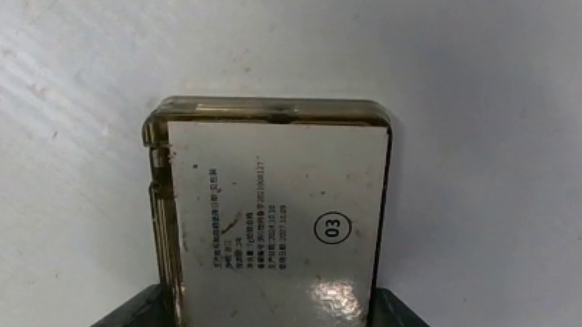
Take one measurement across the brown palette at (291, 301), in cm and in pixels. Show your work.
True span ~ 5.0 cm
Edge pixels: (167, 299), (370, 303)
Span in the image = sqrt((370 - 167)**2 + (303 - 299)**2) = 203 px
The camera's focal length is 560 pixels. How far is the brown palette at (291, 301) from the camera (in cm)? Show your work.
Depth = focal length * true span / span in the image = 560 * 5.0 / 203 = 13.8 cm
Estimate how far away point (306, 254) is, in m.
0.130
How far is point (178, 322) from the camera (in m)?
0.140
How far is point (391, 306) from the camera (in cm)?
12.8
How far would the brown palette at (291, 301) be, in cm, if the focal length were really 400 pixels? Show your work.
Depth = focal length * true span / span in the image = 400 * 5.0 / 203 = 9.9 cm
